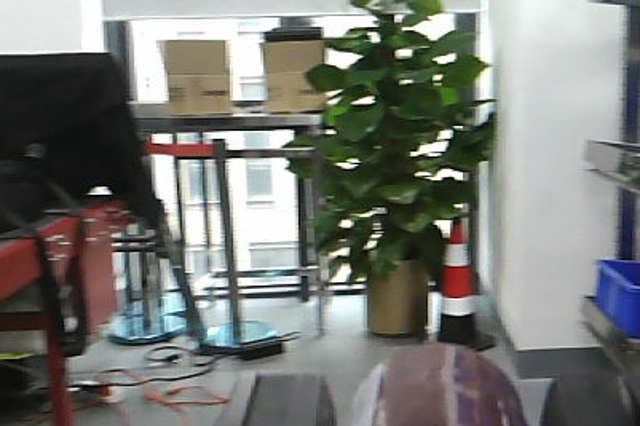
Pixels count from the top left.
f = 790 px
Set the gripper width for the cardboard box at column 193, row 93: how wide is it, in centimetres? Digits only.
13.8
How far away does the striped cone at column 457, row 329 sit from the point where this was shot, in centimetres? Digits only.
287.3
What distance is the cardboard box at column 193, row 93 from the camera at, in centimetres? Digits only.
287.3
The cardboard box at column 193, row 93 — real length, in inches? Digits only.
8.4
